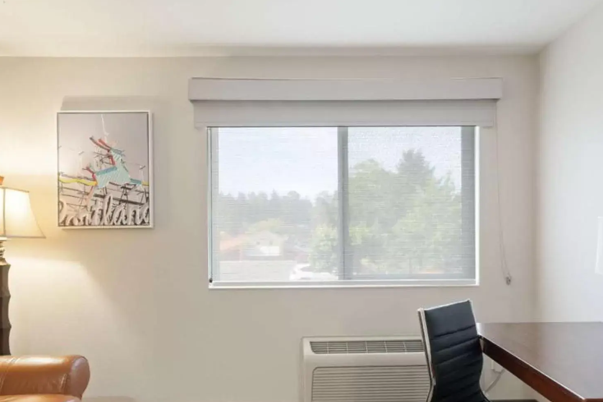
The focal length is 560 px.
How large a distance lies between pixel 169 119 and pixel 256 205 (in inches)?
31.3

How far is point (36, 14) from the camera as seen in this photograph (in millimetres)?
3067

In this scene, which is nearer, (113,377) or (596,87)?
(596,87)

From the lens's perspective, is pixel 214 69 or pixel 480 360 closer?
pixel 480 360

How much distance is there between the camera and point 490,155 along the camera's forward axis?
367cm

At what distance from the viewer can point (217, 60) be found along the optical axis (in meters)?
3.70

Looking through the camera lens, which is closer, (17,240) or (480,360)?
(480,360)

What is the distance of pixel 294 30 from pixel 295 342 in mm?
1933

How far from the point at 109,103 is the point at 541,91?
2.80 metres

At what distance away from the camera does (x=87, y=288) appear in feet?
12.0

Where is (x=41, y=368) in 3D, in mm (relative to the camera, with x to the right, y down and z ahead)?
(-1274, 826, 2748)

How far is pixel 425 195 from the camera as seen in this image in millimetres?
3742

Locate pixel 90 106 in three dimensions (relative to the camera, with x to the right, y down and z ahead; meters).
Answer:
(-1.36, -0.61, 3.73)

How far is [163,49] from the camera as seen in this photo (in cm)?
361

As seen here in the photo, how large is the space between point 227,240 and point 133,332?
2.80 ft

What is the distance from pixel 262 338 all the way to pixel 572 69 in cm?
247

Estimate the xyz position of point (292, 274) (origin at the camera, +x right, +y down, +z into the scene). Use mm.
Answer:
(-55, 498, 3733)

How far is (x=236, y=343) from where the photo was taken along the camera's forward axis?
3619 millimetres

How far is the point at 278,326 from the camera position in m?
3.62

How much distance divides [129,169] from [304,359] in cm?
165

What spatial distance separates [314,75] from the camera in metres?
3.67
